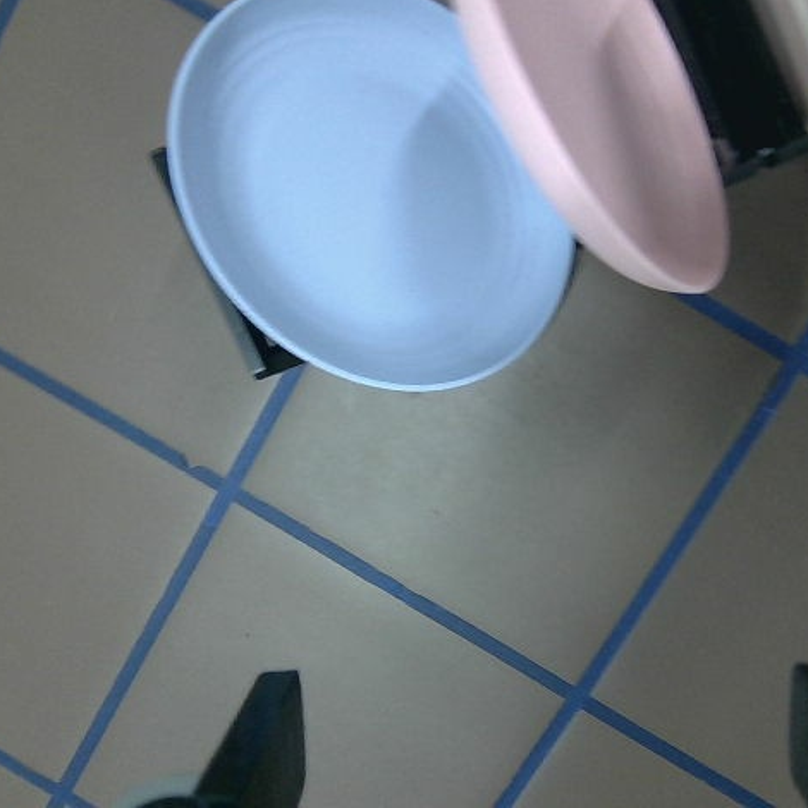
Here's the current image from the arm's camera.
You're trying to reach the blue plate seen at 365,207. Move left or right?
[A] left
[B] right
A
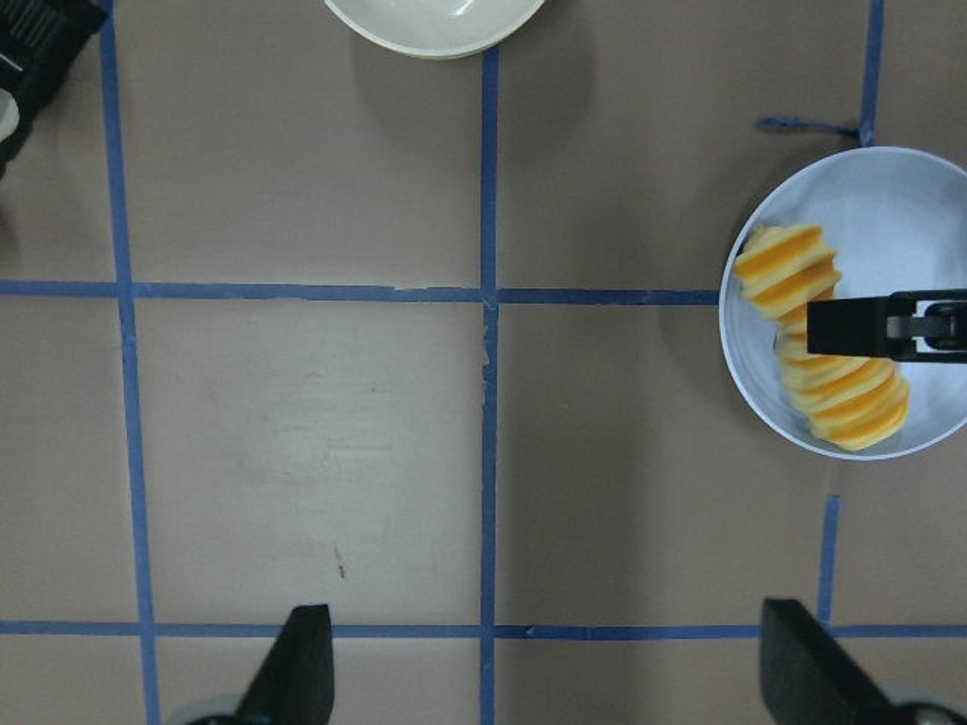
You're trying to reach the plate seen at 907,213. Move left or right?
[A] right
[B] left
A
